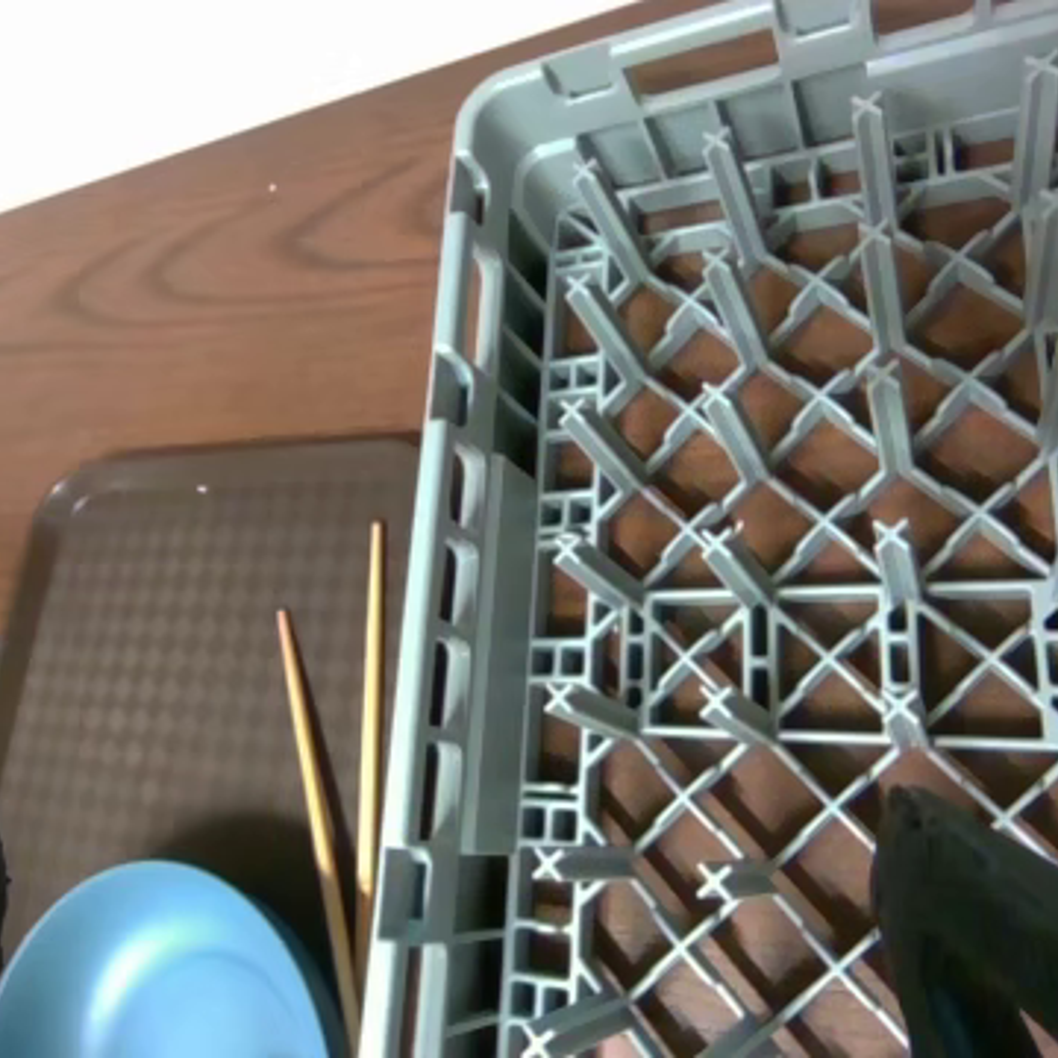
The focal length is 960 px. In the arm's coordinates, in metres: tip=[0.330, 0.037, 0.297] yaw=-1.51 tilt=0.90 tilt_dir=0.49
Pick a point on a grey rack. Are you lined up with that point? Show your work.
Grey rack: at (909, 474)
Going straight down, the gripper lands at: (834, 887)
Offset right in the picture ≈ 0.047 m
Offset up in the picture ≈ 0.146 m
Picture right, in the arm's axes = (cos(yaw), sin(yaw)) = (cos(-1.51), sin(-1.51)) = (0.061, -0.998)
Picture up, in the arm's axes = (-sin(yaw), cos(yaw)) = (0.998, 0.061)
Move = offset right * picture right + offset up * picture up = 0.047 * (0.061, -0.998) + 0.146 * (0.998, 0.061) = (0.149, -0.038) m
New position = tip + move = (0.330, 0.037) + (0.149, -0.038) = (0.479, -0.001) m
Length of the move = sqrt(0.149^2 + (-0.038)^2) = 0.154 m
Lined up (within 0.02 m)? 0.154 >= 0.02, so no
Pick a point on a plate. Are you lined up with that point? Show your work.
Plate: at (151, 971)
Going straight down, the gripper lands at: (834, 887)
Offset right in the picture ≈ -0.313 m
Offset up in the picture ≈ -0.041 m
Picture right, in the arm's axes = (cos(yaw), sin(yaw)) = (cos(-1.51), sin(-1.51)) = (0.061, -0.998)
Picture up, in the arm's axes = (-sin(yaw), cos(yaw)) = (0.998, 0.061)
Move = offset right * picture right + offset up * picture up = -0.313 * (0.061, -0.998) + (-0.041) * (0.998, 0.061) = (-0.060, 0.310) m
New position = tip + move = (0.330, 0.037) + (-0.060, 0.310) = (0.270, 0.347) m
Length of the move = sqrt((-0.060)^2 + 0.310^2) = 0.316 m
Lined up (within 0.02 m)? 0.316 >= 0.02, so no
